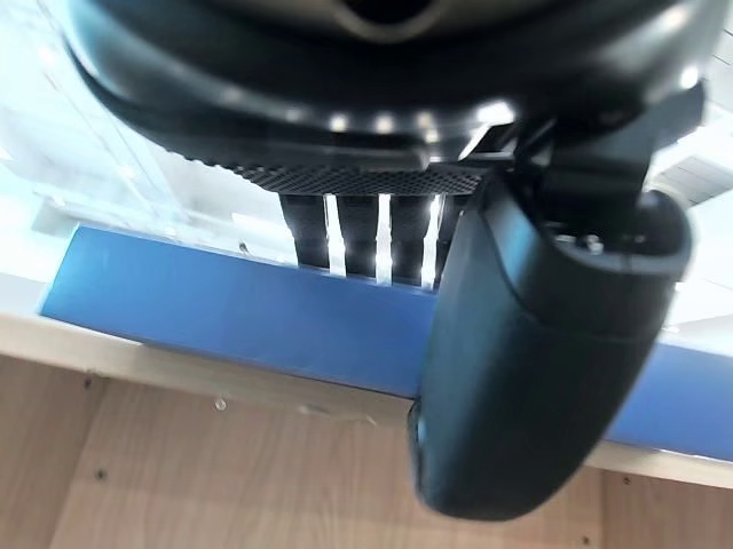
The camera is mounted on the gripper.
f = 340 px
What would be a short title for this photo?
Glossy black object above wood panel
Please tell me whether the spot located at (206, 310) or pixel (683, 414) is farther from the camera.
Pixel (683, 414)
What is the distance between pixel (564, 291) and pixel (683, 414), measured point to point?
Approximately 12.6 cm
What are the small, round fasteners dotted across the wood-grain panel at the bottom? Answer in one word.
Screws
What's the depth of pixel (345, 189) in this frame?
Approximately 8.0 cm
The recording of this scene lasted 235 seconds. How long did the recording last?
The recording lasted 235 seconds.
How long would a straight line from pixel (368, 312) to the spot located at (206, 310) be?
Approximately 4.7 cm
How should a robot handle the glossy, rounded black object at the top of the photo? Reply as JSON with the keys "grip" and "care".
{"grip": "hold it firmly and evenly", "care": "move it slowly to avoid scratching the shiny surface"}
